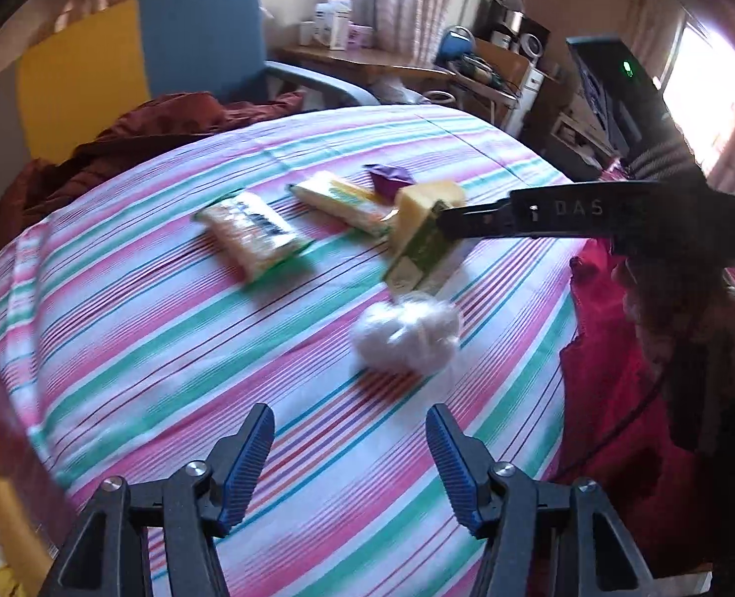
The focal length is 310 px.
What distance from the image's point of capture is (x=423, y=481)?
147 millimetres

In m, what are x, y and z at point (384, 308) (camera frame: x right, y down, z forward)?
(0.010, 0.006, 0.180)

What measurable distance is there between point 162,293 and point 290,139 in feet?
0.892

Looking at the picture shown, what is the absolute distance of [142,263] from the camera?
203 millimetres

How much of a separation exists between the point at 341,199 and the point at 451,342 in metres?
0.157

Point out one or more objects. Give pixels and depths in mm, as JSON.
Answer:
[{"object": "white plastic wad", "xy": [406, 335], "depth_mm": 167}]

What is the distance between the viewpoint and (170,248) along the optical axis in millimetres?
218

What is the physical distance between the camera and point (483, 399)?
18.5 centimetres

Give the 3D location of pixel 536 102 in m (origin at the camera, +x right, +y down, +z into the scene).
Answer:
(1.367, -1.602, 1.796)

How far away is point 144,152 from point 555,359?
1.887 feet

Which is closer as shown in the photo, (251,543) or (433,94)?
(251,543)

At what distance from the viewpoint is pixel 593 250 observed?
31.1cm

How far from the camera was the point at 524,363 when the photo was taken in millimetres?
208

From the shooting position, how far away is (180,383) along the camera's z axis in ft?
0.507

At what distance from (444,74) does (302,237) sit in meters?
1.154

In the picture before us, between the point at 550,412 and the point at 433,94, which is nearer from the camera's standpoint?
the point at 550,412

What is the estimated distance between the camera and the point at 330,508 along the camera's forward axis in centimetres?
13.0
